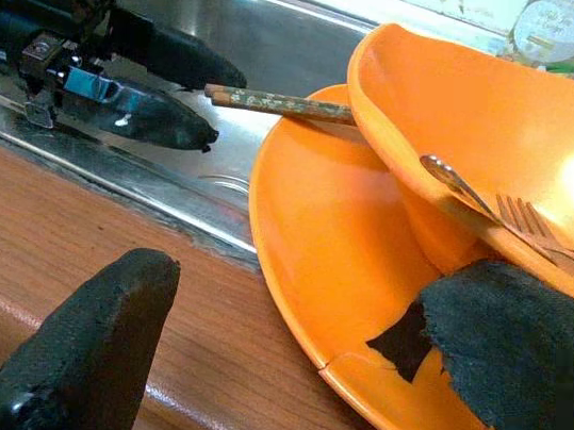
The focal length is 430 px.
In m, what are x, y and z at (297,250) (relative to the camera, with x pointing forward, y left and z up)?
(0.156, -0.004, -0.013)

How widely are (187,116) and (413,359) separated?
14.2 centimetres

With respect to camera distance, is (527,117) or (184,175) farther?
(527,117)

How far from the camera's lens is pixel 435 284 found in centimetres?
9.4

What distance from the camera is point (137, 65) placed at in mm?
263

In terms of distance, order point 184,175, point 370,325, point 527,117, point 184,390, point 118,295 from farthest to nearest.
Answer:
1. point 527,117
2. point 184,175
3. point 370,325
4. point 184,390
5. point 118,295

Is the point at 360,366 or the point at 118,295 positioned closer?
the point at 118,295

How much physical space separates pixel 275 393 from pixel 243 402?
0.010 metres

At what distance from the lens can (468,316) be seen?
0.269ft

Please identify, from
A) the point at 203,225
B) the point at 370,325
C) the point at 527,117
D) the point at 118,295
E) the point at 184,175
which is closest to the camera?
the point at 118,295

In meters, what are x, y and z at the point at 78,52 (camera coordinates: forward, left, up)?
(0.192, 0.094, 0.073)

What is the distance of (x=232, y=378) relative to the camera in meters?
0.126

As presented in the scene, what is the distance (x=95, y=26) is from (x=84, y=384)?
7.74 inches

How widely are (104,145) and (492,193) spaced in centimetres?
19.9

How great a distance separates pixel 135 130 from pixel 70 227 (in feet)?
0.198

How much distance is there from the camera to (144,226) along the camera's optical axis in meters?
0.165

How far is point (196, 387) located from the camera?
4.77 inches

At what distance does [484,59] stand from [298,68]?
0.326 meters

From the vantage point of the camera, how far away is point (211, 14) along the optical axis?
1.725ft

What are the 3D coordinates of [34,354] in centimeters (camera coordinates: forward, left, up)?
(6.1, 3.7, -2.0)

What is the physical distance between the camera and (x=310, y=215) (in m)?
0.175

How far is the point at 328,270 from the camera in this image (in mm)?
155

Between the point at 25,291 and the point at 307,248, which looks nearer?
the point at 25,291
